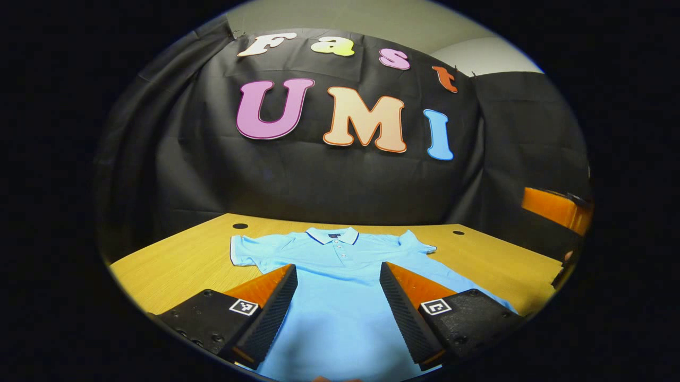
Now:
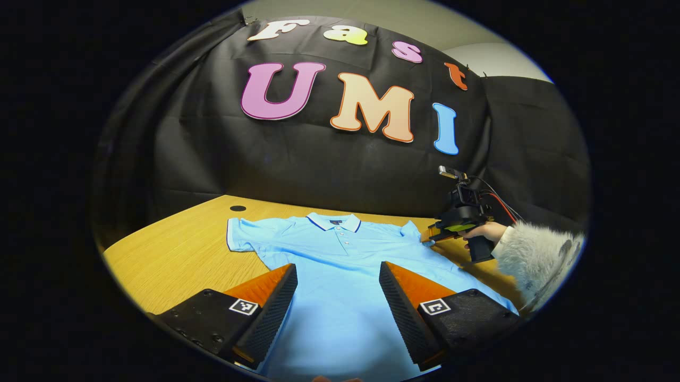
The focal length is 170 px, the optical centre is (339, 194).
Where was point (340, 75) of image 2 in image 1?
[329, 90]
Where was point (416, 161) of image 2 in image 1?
[410, 170]
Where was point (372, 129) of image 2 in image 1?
[364, 142]
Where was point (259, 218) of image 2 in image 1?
[260, 235]
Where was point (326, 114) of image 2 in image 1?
[319, 131]
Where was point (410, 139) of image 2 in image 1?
[403, 149]
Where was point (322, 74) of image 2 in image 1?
[312, 89]
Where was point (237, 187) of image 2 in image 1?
[238, 206]
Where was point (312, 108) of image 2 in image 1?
[305, 125]
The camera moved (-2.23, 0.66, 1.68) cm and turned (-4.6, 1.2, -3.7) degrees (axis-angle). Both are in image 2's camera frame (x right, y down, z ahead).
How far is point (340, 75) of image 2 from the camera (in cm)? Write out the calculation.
In image 1: (329, 90)
Lens distortion: too large to triangulate
Depth ≈ 51.6 cm
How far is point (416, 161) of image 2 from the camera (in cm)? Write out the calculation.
In image 1: (410, 170)
Lens distortion: too large to triangulate
Depth ≈ 61.5 cm
